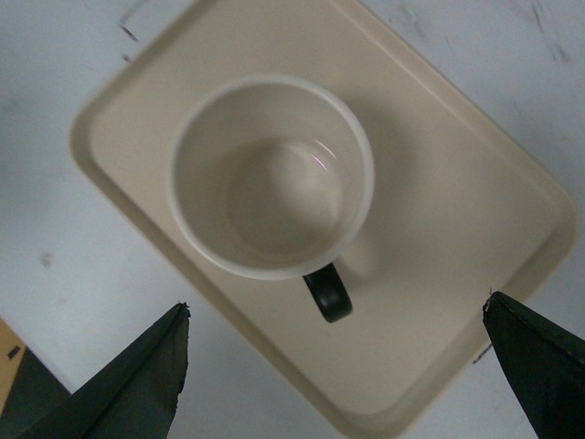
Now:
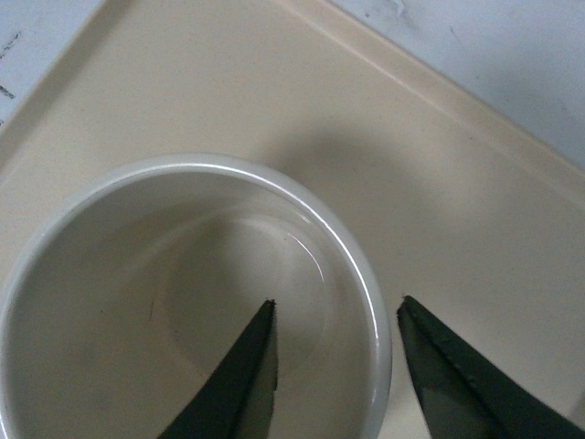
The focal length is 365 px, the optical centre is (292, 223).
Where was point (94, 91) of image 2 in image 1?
[194, 45]
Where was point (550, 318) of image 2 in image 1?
[483, 242]
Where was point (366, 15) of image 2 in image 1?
[390, 20]
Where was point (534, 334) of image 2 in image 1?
[471, 251]
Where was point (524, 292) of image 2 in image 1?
[469, 222]
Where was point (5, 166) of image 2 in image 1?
[126, 88]
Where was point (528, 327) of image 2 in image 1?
[468, 246]
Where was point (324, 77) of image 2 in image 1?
[354, 59]
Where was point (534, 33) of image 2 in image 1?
[503, 49]
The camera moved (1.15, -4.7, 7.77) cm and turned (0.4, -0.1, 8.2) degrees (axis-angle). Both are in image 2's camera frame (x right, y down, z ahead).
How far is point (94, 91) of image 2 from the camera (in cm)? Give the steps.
In image 1: (194, 45)
Lens distortion: small
With the camera's turn undone = (194, 45) rotated by (-0.4, 0.1, -8.2) degrees = (171, 64)
Disparity in x = 171 - 94 = 77 px
Pixels from centre = 171 - 292 = -121 px
Depth = (focal length * move right - pixels from centre * move ahead) / disparity = (365 * 1.15 - (-121) * 7.77) / 77 = (419.75 - (-940.17)) / 77 = 1359.92 / 77 = 17.7 cm
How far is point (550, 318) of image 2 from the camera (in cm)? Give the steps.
In image 1: (483, 242)
Lens distortion: small
With the camera's turn undone = (483, 242) rotated by (-0.4, 0.1, -8.2) degrees = (485, 217)
Disparity in y = 217 - 318 = -101 px
Pixels from centre = 217 - 223 = -6 px
Depth = (focal length * move down - pixels from centre * move ahead) / disparity = (365 * (-4.7) - (-6) * 7.77) / (-101) = (-1715.5 - (-46.62)) / (-101) = -1668.88 / (-101) = 16.5 cm
